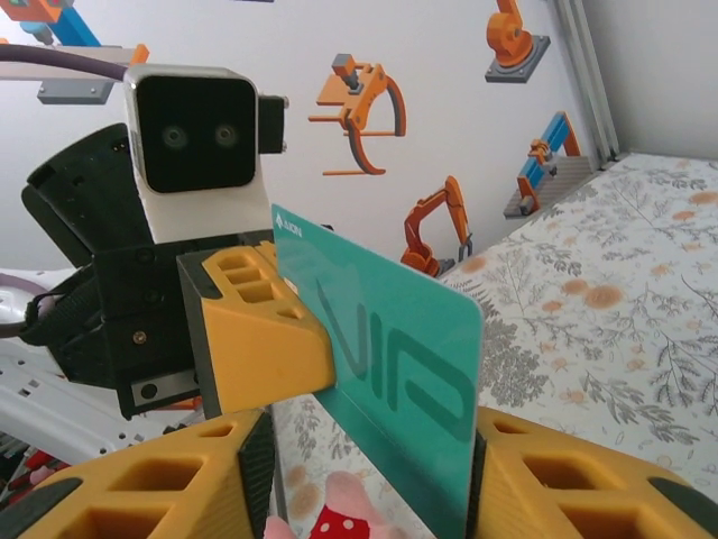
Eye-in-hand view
In this picture, how far from the camera is pixel x=367, y=326?
[1] 6.3cm
[2] 8.9cm
Answer: [2] 8.9cm
Has pixel x=316, y=45 got more than 30cm of space between it and the camera?
[1] Yes
[2] No
Answer: [1] Yes
Could you estimate how much farther pixel x=383, y=161 is from the camera than pixel x=496, y=364?
[1] 60.6cm
[2] 11.8cm
[3] 20.4cm
[4] 35.2cm
Answer: [3] 20.4cm
How much farther from the camera is pixel x=413, y=122 than pixel x=178, y=43?
[1] 12.0cm
[2] 7.9cm
Answer: [1] 12.0cm
Pixel x=599, y=44 is less than 100cm from camera, true?
[1] No
[2] Yes
Answer: [2] Yes
how far is it pixel x=413, y=122 to pixel x=367, y=326
[1] 136.4cm
[2] 195.4cm
[3] 66.5cm
[4] 95.3cm
Answer: [3] 66.5cm
